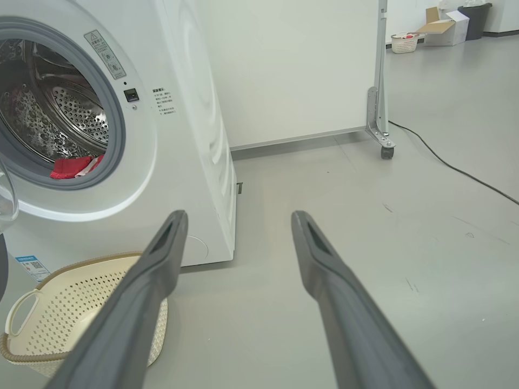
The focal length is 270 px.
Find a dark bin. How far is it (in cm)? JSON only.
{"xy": [478, 17], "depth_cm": 200.1}
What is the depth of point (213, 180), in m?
0.556
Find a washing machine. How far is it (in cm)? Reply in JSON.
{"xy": [47, 106], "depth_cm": 63.3}
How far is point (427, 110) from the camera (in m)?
1.155
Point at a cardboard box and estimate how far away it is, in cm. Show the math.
Location: (446, 31)
Edge pixels: (425, 25), (466, 32)
Span in the image = √((466 - 425)² + (32 - 25)²) = 42 px
Real span ≈ 32.3 cm
Depth = focal length × real span / span in the image = 270 × 32.3 / 42 = 207.6 cm
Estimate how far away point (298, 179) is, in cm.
92.8
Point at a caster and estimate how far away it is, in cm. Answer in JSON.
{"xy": [386, 152], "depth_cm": 89.8}
